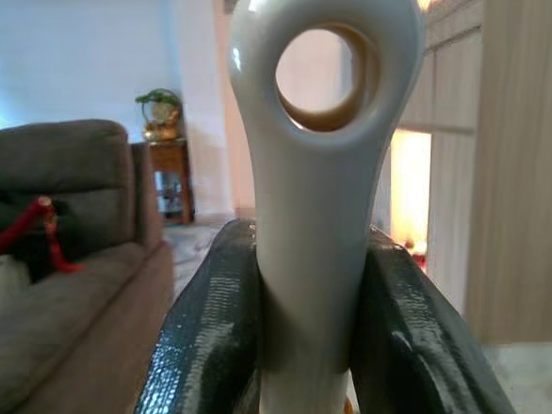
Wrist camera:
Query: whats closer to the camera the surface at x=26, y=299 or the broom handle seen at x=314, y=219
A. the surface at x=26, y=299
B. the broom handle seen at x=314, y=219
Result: B.
